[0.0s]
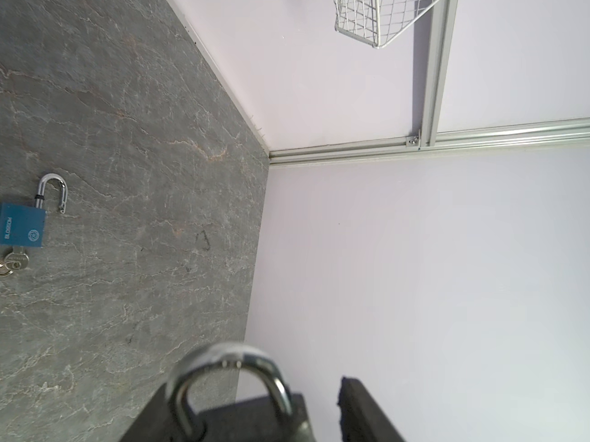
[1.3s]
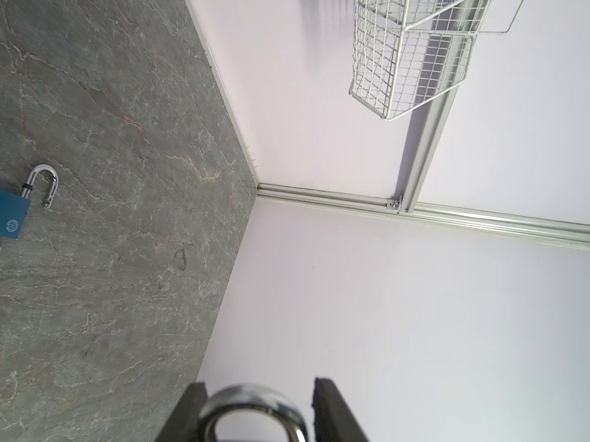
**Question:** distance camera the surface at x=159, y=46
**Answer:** 40.0 cm.

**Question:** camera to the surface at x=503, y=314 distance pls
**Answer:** 71.5 cm.

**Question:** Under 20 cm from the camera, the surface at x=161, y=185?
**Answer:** No.

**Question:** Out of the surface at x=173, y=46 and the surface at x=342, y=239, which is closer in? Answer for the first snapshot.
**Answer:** The surface at x=173, y=46.

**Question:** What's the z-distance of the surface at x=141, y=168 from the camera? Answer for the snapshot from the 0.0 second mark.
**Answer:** 39.9 cm.

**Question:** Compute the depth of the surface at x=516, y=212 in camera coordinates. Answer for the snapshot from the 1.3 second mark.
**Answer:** 76.5 cm.

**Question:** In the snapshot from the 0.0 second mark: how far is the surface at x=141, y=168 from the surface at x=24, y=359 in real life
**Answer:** 24.3 cm.

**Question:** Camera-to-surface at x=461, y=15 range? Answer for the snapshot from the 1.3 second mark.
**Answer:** 40.6 cm.

